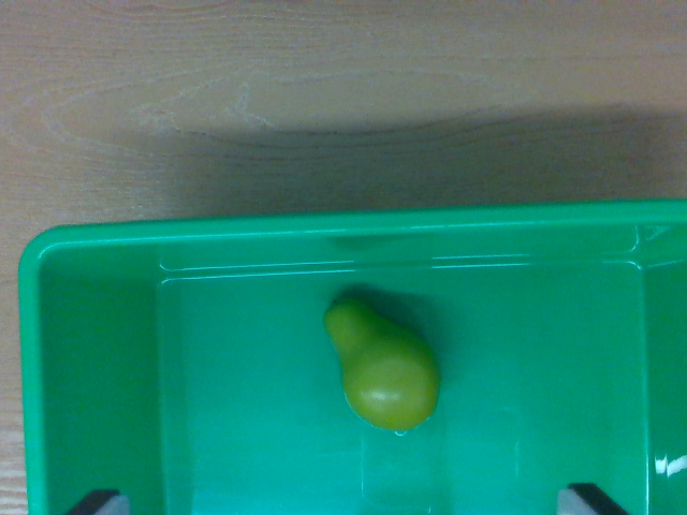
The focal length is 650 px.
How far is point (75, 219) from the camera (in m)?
0.482
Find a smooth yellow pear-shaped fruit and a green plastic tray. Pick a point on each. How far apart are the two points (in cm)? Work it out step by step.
Smooth yellow pear-shaped fruit: pixel (390, 369), depth ~ 41.5 cm
Green plastic tray: pixel (183, 388), depth ~ 47.8 cm
Gap across the image ~ 14.8 cm
Depth gap = 47.8 - 41.5 = 6.3 cm
Distance = sqrt(gap across the image**2 + depth gap**2) = sqrt(14.8**2 + 6.3**2) = 16.1 cm
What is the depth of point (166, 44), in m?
0.476
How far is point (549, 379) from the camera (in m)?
0.469
